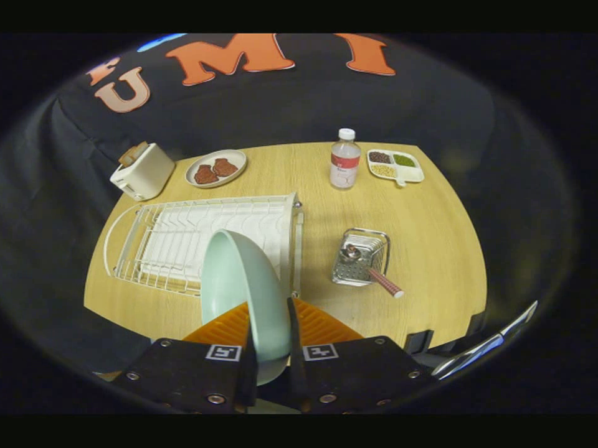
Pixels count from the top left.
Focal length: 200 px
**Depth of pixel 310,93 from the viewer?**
51.5 cm

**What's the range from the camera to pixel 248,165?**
56.8 cm

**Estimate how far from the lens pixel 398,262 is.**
37.8 cm

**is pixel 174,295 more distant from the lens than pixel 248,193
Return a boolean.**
False

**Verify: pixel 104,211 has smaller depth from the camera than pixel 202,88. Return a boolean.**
False

